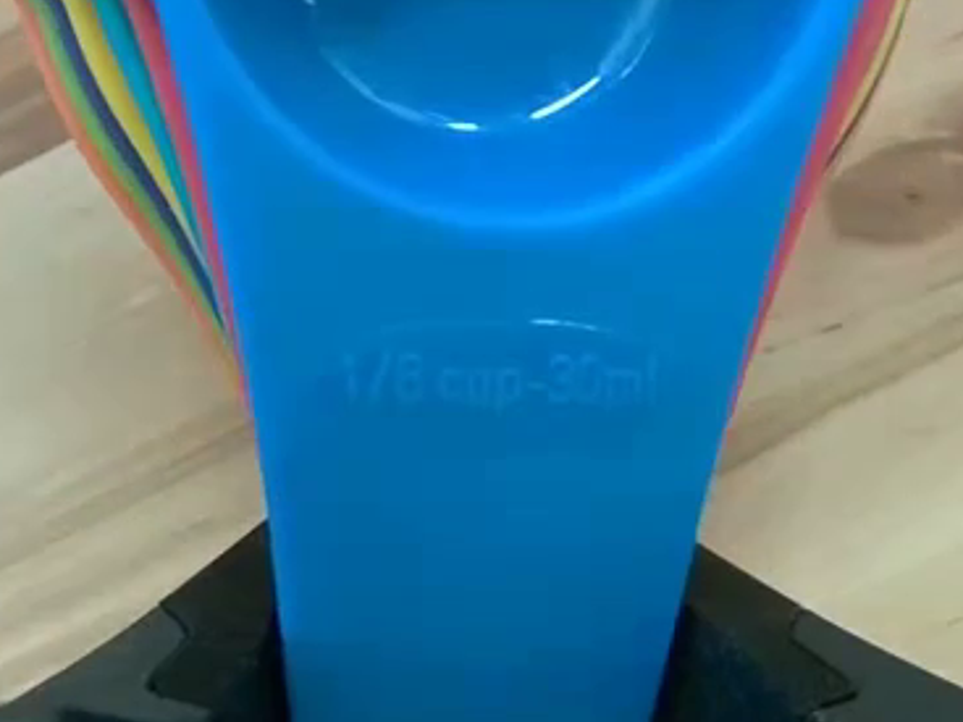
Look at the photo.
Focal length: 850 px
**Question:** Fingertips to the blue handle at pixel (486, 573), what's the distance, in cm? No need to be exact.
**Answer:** 4 cm

